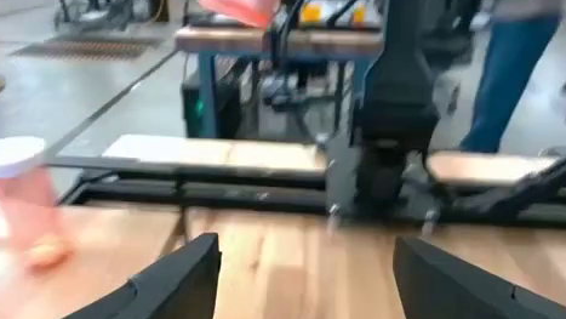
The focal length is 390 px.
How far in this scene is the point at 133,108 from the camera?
2.901m

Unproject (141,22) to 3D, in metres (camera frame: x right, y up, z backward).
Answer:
(-1.833, 1.761, -5.146)

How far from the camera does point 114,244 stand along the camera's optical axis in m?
0.206

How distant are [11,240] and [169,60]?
3.987 m

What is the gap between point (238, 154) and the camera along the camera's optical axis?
0.589 meters

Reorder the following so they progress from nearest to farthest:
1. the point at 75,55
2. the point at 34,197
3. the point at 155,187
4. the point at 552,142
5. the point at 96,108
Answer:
the point at 34,197, the point at 155,187, the point at 552,142, the point at 96,108, the point at 75,55

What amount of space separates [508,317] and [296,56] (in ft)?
4.483

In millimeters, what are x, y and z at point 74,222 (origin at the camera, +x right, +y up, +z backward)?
(-120, -36, -222)

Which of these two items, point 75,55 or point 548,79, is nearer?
point 548,79

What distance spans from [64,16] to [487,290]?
5795 millimetres

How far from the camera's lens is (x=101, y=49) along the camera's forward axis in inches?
167.43

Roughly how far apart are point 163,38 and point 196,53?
11.614 feet

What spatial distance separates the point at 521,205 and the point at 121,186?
47.7 cm

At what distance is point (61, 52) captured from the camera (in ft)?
13.371

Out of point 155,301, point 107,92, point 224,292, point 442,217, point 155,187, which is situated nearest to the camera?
point 155,301

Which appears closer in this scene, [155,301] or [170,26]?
[155,301]

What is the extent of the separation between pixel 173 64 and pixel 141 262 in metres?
3.894

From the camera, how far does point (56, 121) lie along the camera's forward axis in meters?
2.685

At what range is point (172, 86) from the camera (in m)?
3.317

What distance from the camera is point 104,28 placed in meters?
4.913

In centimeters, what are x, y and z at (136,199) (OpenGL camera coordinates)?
(-18.4, -5.0, -48.8)

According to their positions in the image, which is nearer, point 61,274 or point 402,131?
point 61,274

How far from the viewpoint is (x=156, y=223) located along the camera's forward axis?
223mm
